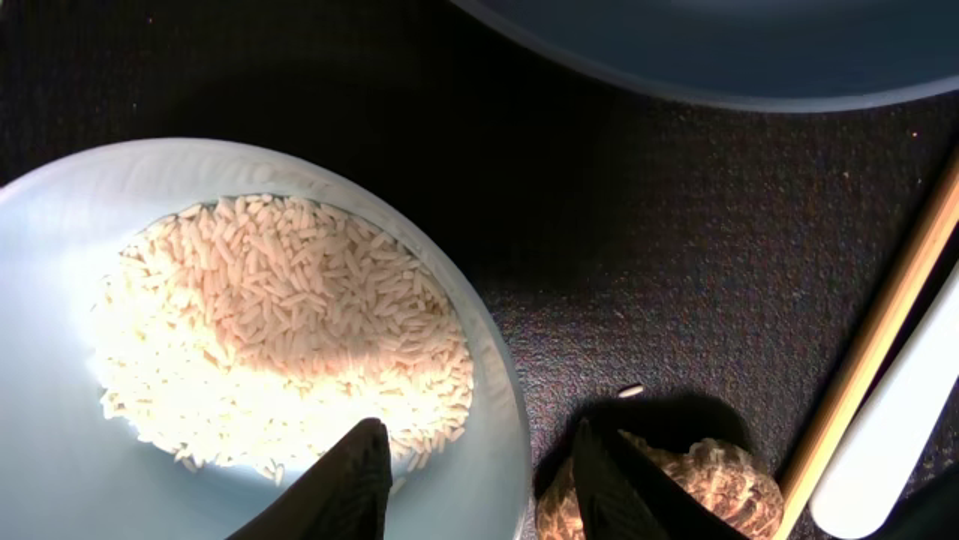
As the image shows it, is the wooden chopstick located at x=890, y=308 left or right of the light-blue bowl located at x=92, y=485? Right
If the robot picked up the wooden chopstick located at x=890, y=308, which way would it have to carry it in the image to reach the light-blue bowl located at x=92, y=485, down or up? Down
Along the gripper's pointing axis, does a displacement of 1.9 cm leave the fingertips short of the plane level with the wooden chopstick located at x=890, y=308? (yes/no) Yes
